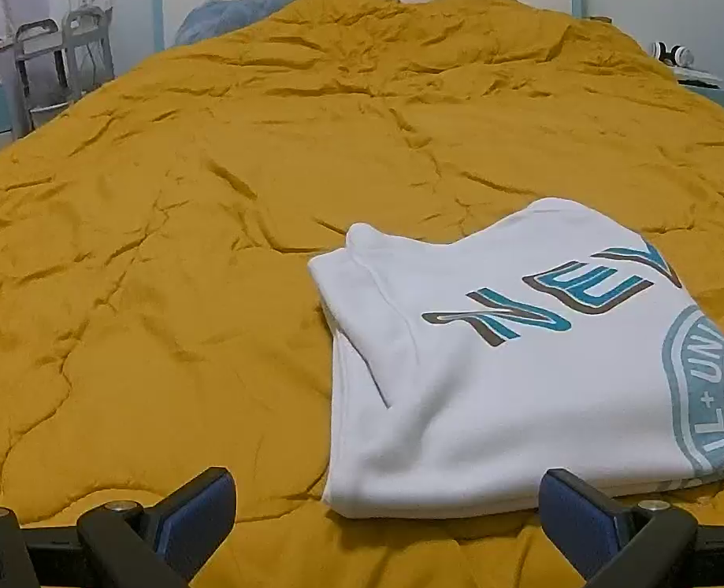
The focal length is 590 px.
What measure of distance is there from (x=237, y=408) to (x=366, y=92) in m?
1.001

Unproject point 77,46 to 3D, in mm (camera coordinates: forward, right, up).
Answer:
(1773, -1013, 893)

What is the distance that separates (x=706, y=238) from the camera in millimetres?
501

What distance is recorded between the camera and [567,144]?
77.3 cm

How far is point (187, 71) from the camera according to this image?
1302mm

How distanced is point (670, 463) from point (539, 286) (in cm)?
17.7

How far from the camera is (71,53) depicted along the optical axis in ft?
5.757

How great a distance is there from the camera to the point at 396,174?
0.708 metres

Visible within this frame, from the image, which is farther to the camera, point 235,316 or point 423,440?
point 235,316

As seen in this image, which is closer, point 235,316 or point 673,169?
point 235,316

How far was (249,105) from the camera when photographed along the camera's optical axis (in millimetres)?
1166

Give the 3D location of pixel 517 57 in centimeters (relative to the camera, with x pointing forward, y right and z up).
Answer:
(140.1, 39.7, 62.3)

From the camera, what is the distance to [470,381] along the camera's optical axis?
282 mm

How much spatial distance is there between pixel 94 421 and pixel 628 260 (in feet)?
1.194

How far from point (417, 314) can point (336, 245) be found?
0.207m

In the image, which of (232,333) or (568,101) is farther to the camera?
(568,101)

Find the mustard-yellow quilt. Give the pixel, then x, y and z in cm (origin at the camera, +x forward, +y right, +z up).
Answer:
(194,221), at (61.6, -18.2, 8.0)

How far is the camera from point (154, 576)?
7.3 cm
